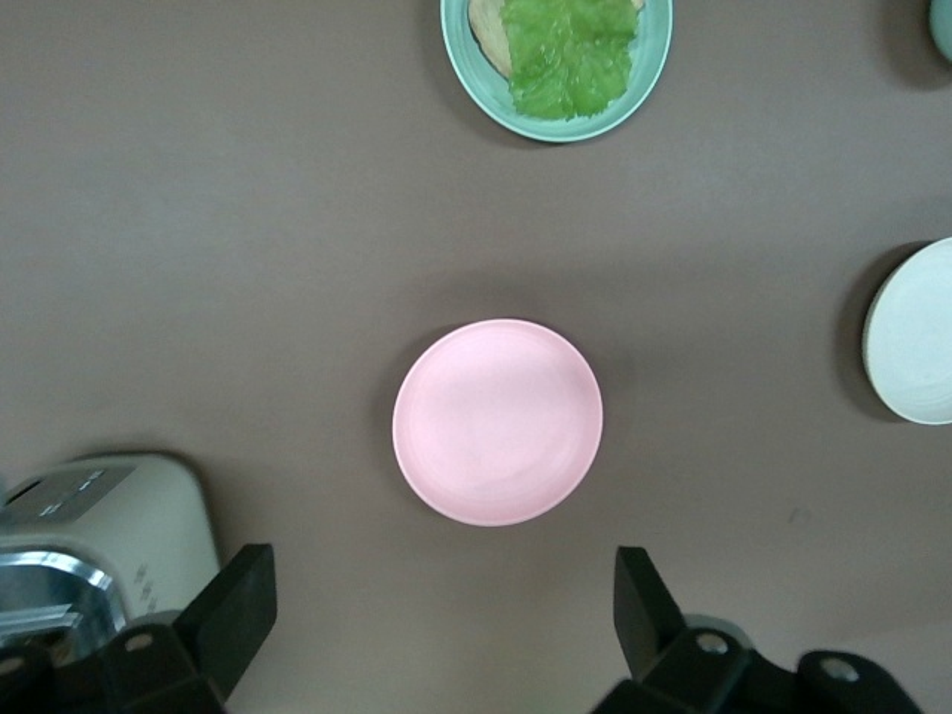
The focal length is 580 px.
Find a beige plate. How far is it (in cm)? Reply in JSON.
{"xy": [915, 335], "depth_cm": 59.3}
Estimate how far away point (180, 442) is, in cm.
52.0
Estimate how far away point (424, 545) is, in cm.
57.5
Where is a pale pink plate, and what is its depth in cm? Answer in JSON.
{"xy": [499, 423], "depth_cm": 55.8}
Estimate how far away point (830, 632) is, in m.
0.672
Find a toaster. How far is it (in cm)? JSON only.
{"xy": [104, 506], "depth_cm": 41.0}
